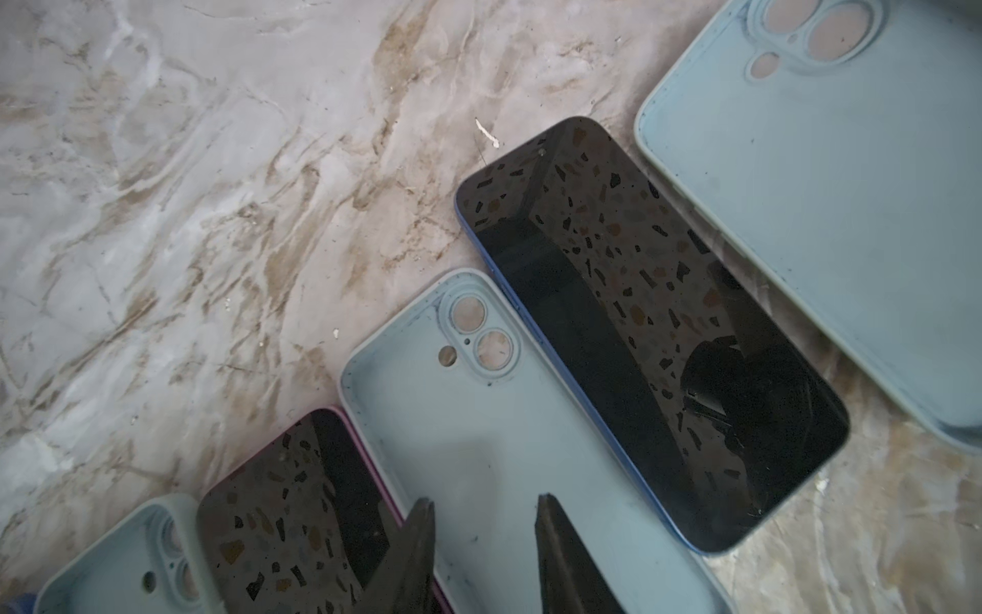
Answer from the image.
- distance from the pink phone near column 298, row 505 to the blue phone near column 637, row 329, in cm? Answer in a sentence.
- Measured point to point, the pink phone near column 298, row 505 and the blue phone near column 637, row 329 are 14.1 centimeters apart.
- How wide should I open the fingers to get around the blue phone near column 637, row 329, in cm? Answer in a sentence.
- The breadth of the blue phone near column 637, row 329 is about 7.0 centimeters.
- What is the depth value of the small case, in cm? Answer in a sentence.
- The photo places the small case at a depth of 13.2 centimeters.
